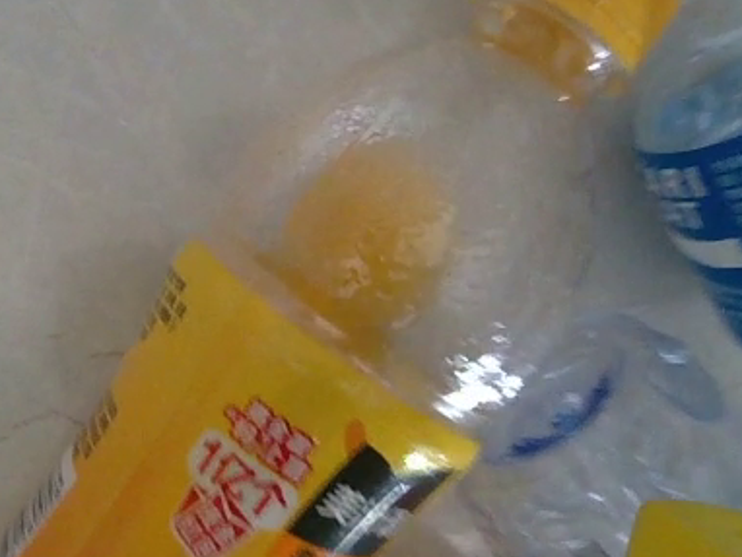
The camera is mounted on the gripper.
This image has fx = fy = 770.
[request] If you covered the right half of this photo with your hand, would most of the orange-labelled bottle at [236, 464] still be visible?
[reply] Yes
[request] If x were measured leftward from the right edge, which of the orange-labelled bottle at [236, 464] and the image centre would have the higher x, the object or the centre?
[reply] The object
